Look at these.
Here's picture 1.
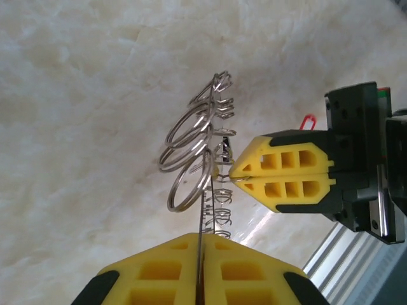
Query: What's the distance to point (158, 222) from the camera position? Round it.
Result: 35 cm
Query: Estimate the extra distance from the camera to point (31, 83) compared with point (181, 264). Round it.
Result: 27 cm
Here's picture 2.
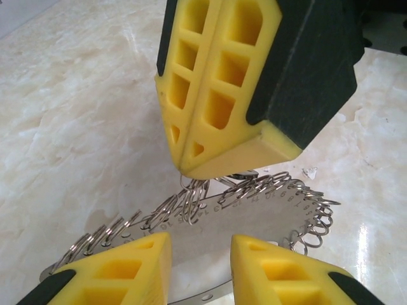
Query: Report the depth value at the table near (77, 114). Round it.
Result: 34 cm
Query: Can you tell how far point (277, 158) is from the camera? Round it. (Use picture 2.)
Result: 8 cm
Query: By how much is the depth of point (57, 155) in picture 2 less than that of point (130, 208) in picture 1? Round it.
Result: 5 cm
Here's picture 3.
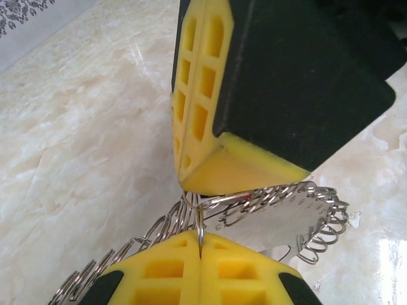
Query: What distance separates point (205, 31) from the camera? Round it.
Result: 7 cm
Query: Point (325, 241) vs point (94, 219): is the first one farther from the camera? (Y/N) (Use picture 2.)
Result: N
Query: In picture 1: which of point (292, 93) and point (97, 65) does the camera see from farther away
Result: Point (292, 93)
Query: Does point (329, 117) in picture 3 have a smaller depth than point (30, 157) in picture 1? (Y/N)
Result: Y
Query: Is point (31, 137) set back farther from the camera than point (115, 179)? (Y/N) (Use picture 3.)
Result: Y
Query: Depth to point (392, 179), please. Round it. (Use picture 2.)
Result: 24 cm
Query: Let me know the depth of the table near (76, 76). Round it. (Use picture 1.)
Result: 36 cm
